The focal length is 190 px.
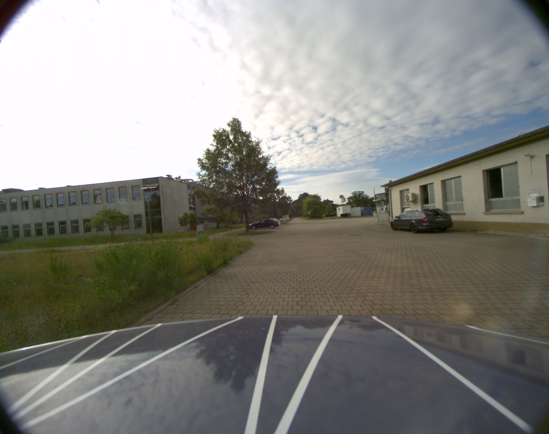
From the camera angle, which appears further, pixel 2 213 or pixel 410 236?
pixel 2 213

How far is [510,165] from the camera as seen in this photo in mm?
8890

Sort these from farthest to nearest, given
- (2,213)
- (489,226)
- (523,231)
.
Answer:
1. (2,213)
2. (489,226)
3. (523,231)

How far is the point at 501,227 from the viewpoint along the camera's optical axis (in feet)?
31.1

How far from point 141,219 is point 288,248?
24535 mm

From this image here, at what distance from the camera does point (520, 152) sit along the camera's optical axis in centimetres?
844

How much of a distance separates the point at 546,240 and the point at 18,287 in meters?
17.0

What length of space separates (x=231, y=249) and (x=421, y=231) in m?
11.0

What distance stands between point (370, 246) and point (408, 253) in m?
2.22

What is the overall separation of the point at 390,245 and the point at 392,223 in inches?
259

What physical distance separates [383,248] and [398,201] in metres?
13.3

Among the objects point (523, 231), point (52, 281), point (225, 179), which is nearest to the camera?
point (52, 281)

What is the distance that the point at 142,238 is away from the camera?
2126cm

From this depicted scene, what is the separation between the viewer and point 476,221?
10.8 metres

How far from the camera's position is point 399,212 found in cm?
1880

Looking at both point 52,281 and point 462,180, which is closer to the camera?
point 52,281

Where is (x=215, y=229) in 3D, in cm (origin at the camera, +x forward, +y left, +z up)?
(2865, 894, -153)

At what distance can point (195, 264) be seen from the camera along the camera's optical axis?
5.55m

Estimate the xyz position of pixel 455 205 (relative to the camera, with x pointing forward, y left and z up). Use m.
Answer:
(12.30, -11.49, 0.89)

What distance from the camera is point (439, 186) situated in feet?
43.8

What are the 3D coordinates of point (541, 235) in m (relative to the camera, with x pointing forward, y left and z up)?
(7.93, -10.93, -0.69)

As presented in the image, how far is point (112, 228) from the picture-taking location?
22.2 meters

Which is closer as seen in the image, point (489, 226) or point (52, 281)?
point (52, 281)
